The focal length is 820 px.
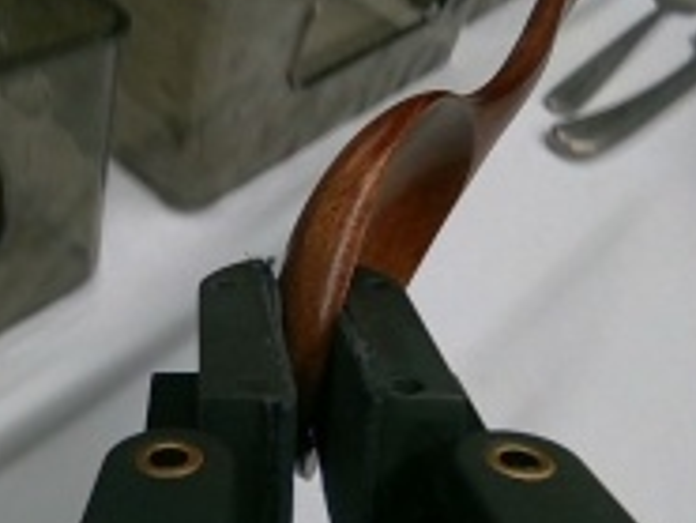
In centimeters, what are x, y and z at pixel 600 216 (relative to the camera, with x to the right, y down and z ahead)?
(8.3, -1.5, 29.2)

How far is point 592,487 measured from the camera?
71mm

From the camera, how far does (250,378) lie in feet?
0.265

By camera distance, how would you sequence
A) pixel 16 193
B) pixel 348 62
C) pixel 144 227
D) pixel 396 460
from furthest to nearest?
pixel 348 62 → pixel 144 227 → pixel 16 193 → pixel 396 460

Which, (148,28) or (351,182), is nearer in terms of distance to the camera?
(351,182)

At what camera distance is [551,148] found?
0.311m

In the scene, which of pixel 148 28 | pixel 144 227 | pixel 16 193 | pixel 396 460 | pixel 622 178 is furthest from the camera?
pixel 622 178

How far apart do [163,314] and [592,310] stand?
0.129 meters

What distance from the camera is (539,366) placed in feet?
0.777

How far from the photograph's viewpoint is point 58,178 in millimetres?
174

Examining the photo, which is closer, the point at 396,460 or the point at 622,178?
the point at 396,460

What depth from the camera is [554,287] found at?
26.1cm

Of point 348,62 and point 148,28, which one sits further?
point 348,62

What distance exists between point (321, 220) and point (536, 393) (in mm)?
143

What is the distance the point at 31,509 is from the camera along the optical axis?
168 millimetres

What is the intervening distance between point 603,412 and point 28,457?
15.1 centimetres

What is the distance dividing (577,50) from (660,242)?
112 millimetres

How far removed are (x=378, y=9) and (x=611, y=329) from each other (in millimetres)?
124

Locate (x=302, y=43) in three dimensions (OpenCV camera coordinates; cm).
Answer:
(-1.3, -6.0, 22.7)

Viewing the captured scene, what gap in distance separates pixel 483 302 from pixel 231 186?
8.2cm

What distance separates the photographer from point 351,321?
9.5 cm

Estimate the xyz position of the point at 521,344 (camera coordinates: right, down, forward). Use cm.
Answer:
(4.8, 2.4, 24.1)

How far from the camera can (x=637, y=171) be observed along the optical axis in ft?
1.033
